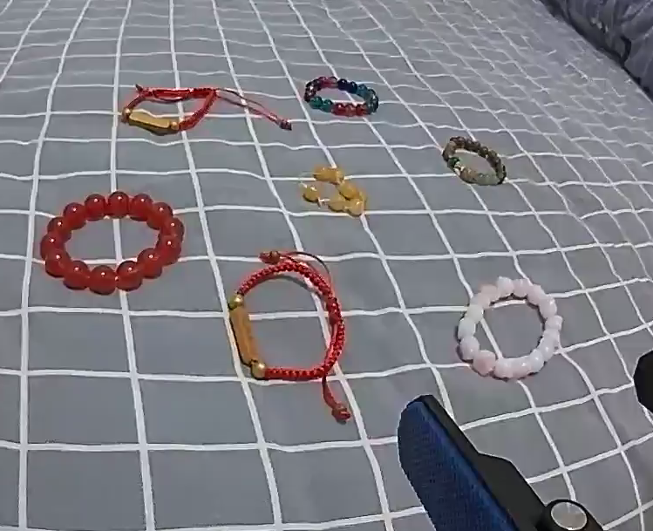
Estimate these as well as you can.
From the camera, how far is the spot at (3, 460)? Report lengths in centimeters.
about 17.4 cm
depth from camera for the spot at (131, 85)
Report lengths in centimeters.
about 38.6 cm
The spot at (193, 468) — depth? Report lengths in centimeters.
about 20.0 cm
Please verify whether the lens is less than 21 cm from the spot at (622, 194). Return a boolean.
false
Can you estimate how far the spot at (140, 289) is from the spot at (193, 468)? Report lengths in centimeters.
about 10.0 cm
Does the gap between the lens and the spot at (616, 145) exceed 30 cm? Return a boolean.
true
